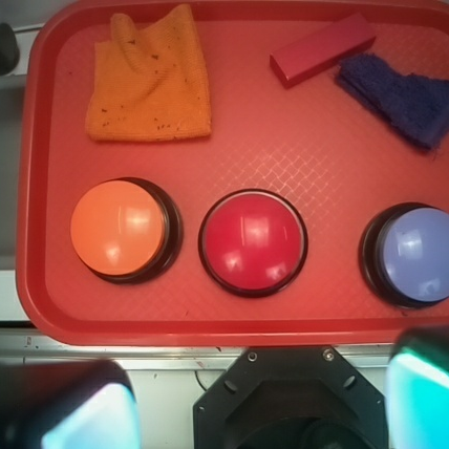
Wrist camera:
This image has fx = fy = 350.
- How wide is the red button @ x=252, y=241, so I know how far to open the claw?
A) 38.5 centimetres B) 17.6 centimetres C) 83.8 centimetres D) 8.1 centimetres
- D
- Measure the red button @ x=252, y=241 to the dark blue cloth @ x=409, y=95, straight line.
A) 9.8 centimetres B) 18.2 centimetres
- B
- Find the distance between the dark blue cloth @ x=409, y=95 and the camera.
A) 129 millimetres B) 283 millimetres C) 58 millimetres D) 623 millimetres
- B
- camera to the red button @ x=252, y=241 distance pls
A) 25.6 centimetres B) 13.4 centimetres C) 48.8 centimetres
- A
